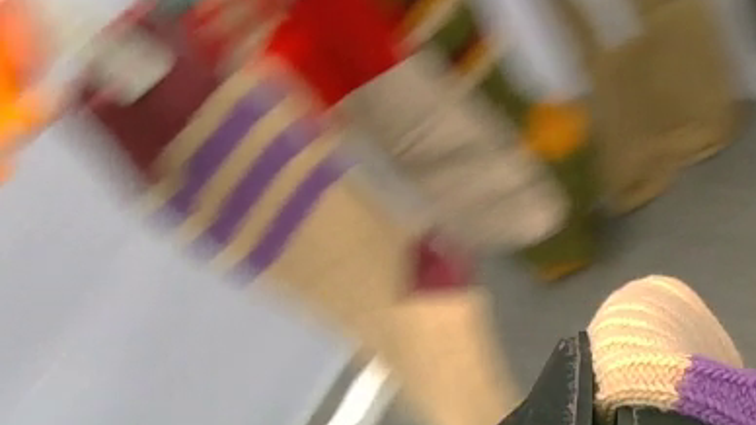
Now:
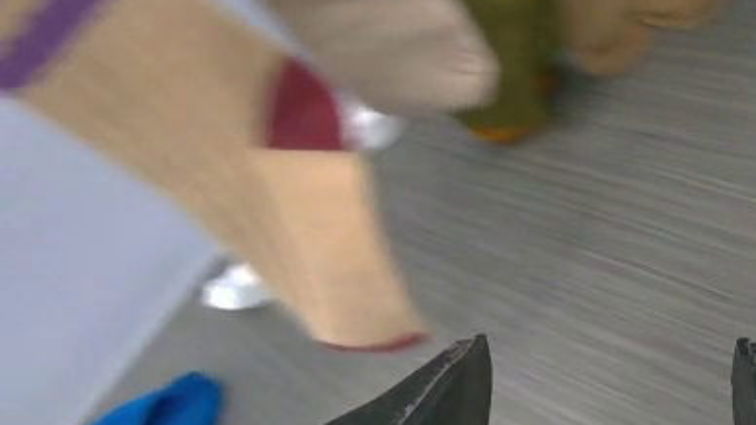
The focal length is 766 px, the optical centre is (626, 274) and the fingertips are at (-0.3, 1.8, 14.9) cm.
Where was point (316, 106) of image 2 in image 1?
[436, 268]
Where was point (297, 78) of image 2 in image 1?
[422, 251]
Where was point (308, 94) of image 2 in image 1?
[430, 261]
